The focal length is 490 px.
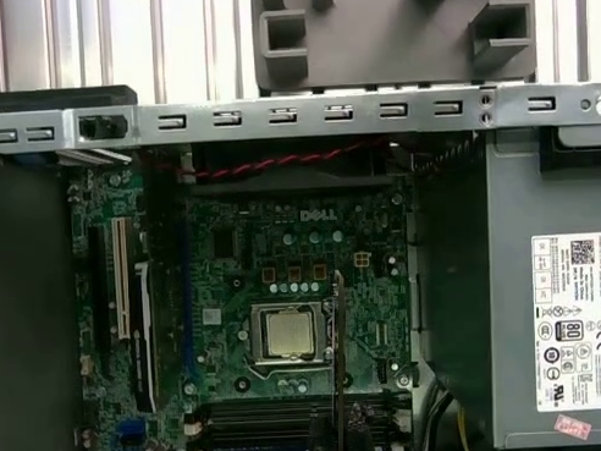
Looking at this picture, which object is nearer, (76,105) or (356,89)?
(76,105)

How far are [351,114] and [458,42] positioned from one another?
0.684 ft

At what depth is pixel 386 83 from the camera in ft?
1.18

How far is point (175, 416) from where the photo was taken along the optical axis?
35.1 centimetres

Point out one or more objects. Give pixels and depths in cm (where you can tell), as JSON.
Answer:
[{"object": "ram", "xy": [336, 352]}, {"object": "power supply", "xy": [566, 315], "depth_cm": 20.6}, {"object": "CPU socket", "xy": [287, 334], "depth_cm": 34.5}]

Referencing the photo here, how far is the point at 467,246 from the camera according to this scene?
0.782ft

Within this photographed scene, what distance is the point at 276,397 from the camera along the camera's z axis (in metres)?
0.35

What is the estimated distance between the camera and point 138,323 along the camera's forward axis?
28.2 centimetres

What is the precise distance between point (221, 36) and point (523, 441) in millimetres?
324

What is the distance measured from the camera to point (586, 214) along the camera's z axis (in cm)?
20.6

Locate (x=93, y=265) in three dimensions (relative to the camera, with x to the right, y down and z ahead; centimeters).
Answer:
(-14.9, 2.9, 35.0)

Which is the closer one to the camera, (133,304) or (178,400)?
(133,304)

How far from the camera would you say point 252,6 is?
0.36m

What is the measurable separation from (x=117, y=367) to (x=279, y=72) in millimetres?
242

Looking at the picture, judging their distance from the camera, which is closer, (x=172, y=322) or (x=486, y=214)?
(x=486, y=214)

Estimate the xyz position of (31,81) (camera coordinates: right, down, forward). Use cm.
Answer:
(-20.1, -10.8, 36.6)

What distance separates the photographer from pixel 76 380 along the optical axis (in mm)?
346

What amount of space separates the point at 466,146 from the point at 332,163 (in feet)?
0.23
